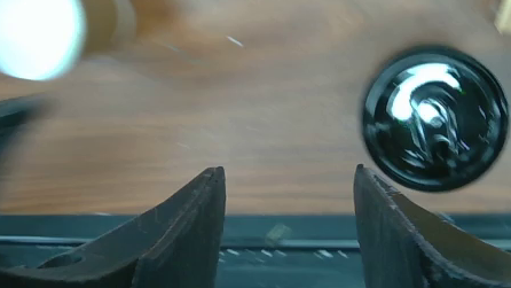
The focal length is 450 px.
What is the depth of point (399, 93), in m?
0.303
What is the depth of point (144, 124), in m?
0.428
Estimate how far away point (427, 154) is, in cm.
30.5
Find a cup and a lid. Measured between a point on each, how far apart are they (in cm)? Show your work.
Cup: at (34, 17), depth ≈ 32.3 cm
Lid: at (434, 114), depth ≈ 29.7 cm
Offset in the image plane ≈ 28.9 cm
Depth offset = 32.3 - 29.7 = 2.6 cm
Straight-line distance = sqrt(offset in the image plane^2 + depth offset^2) = sqrt(28.9^2 + 2.6^2) = 29.0 cm
